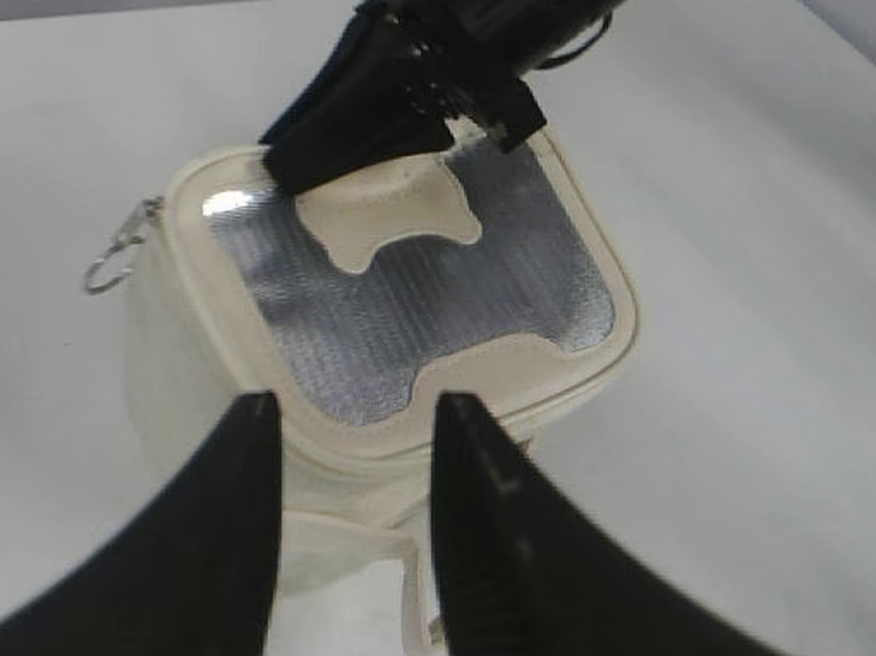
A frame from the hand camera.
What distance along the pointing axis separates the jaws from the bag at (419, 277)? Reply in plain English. Looking down the gripper's axis, the fingertips are behind the bag at (419, 277) by 162 mm.
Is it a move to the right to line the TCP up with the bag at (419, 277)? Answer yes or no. Yes.
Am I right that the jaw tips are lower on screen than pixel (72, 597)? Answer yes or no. No.
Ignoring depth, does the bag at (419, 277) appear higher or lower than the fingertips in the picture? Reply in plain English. The bag at (419, 277) is higher in the picture.
